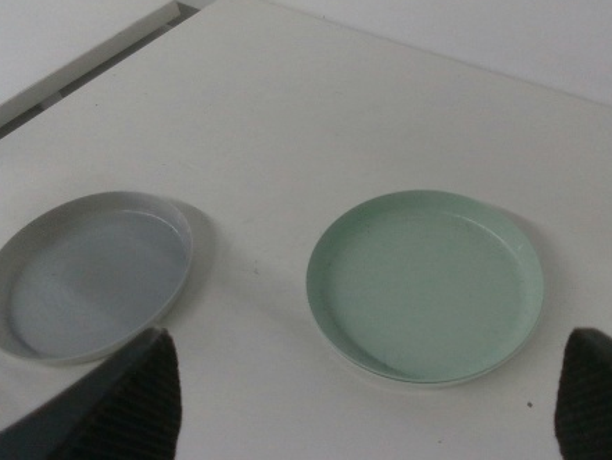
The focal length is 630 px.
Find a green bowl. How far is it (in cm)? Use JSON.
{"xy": [423, 280], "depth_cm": 51.0}
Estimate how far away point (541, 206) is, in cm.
55.6
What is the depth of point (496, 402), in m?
0.435
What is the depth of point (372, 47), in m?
0.763
